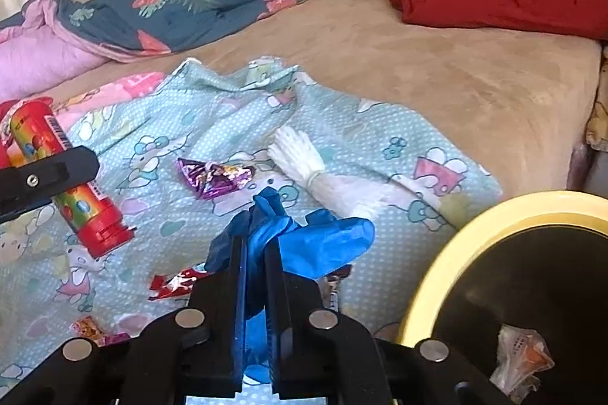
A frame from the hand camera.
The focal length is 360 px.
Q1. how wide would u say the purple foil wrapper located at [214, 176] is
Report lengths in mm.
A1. 38 millimetres

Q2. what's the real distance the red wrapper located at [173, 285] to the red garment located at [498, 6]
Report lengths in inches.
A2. 28.9 inches

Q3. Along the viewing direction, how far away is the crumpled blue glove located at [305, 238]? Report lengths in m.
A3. 0.131 metres

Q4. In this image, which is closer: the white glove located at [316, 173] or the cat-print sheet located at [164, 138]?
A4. the white glove

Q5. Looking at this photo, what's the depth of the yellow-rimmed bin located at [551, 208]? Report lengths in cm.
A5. 20.7 centimetres

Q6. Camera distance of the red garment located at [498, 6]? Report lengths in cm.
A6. 54.5 centimetres

